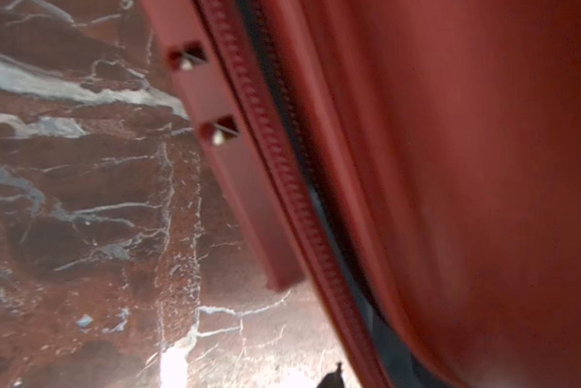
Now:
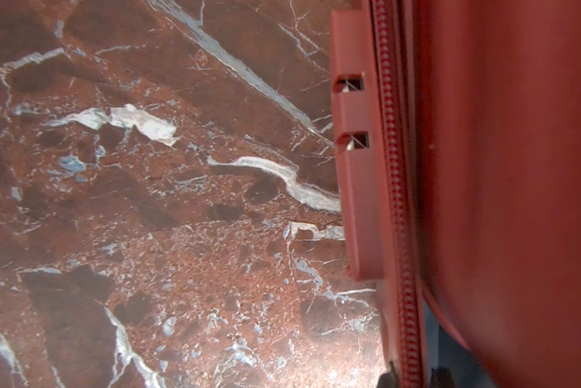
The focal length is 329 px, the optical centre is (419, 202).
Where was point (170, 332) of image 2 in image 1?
out of view
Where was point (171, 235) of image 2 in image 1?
out of view
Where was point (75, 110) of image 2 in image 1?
out of view
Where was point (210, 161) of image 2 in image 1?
out of view
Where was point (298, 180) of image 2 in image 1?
out of view
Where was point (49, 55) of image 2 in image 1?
out of view
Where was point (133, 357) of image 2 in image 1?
out of view
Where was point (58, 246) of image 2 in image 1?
out of view
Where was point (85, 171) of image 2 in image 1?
out of view
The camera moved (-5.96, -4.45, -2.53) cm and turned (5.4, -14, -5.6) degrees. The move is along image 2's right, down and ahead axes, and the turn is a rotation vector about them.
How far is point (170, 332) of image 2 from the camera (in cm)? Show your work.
In image 1: out of view, so can't triangulate
Depth ≈ 17.3 cm
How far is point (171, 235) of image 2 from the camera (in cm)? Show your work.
In image 1: out of view, so can't triangulate
Depth ≈ 17.5 cm
